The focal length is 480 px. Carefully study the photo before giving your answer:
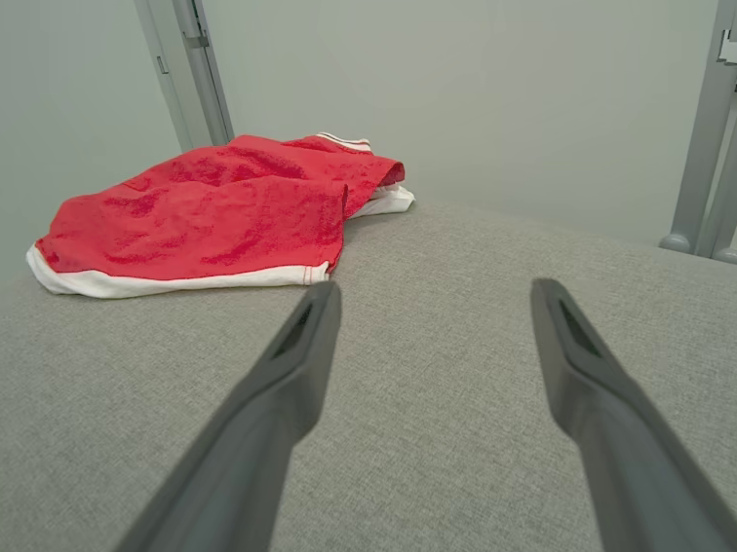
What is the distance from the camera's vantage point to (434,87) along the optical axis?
2.527ft

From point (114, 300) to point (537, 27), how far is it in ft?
1.98

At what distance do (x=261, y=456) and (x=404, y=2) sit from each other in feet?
2.65

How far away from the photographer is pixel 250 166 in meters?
0.48

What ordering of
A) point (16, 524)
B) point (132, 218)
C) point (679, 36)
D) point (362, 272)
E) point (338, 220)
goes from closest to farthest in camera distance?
point (16, 524) → point (362, 272) → point (338, 220) → point (132, 218) → point (679, 36)

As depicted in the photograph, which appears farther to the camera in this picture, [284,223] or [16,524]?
[284,223]

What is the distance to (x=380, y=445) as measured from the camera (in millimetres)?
239

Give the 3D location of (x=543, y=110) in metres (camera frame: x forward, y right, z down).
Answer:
(0.671, 0.256, -0.242)

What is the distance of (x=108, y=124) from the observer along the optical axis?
39.22 inches

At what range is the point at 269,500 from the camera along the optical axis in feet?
0.24

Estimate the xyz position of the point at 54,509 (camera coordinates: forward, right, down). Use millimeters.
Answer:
(250, -153, 114)

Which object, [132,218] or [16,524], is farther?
[132,218]

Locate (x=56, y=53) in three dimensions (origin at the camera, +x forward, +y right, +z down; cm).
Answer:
(89.6, -56.5, -40.5)

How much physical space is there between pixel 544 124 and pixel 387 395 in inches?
22.20

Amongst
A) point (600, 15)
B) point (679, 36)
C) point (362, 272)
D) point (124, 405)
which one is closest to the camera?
point (124, 405)

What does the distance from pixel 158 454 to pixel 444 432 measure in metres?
0.15

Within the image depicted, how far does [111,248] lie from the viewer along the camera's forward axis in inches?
16.89

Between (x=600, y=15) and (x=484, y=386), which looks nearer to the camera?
(x=484, y=386)

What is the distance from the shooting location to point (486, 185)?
0.79 m

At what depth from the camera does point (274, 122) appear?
107.1 centimetres

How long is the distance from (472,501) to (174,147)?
3.571 ft

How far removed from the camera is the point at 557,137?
675 millimetres
